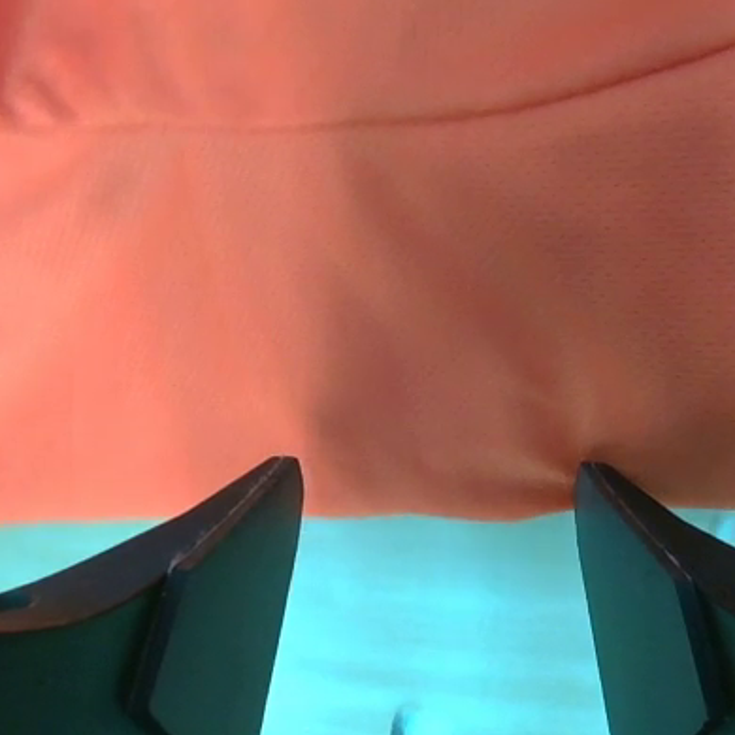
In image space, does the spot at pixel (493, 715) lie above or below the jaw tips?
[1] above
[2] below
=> [2] below
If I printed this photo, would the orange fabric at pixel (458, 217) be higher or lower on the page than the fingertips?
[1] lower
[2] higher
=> [2] higher
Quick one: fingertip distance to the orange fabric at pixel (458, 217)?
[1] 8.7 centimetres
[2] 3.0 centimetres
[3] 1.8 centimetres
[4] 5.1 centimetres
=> [4] 5.1 centimetres
